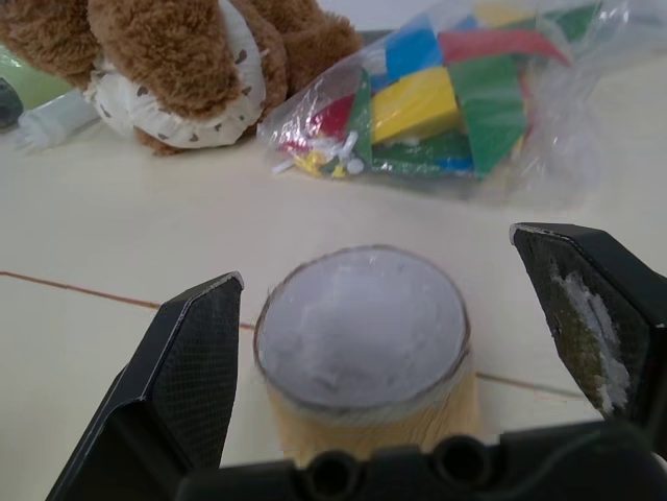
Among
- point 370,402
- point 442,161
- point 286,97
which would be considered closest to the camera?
point 370,402

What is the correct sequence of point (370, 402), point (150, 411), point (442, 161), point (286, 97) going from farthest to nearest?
point (286, 97)
point (442, 161)
point (370, 402)
point (150, 411)

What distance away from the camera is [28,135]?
0.412 meters

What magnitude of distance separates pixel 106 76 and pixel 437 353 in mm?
325

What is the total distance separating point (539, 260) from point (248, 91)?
0.263 m

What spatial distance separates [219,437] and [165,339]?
0.073 ft

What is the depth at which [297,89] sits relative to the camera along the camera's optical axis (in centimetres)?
33.0

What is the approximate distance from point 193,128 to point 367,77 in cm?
13.6

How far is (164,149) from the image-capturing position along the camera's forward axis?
0.349 m

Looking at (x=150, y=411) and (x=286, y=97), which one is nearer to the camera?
(x=150, y=411)

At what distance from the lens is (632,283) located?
0.062 m

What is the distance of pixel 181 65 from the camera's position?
267 millimetres

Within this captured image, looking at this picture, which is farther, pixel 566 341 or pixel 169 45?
pixel 169 45

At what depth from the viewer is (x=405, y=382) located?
0.094 m

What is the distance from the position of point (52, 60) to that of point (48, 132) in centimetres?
15.9

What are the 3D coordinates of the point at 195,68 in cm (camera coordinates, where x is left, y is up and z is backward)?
(8.7, 12.0, -26.9)

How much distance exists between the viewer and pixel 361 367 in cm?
9.6

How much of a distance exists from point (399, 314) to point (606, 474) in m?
0.066

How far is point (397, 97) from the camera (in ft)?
0.849

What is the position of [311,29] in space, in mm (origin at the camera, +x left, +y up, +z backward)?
(14, 179, -331)

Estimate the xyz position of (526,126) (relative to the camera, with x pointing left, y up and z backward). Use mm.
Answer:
(-115, 72, -238)

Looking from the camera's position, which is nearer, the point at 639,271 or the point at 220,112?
the point at 639,271

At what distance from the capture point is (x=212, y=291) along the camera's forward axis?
0.280ft
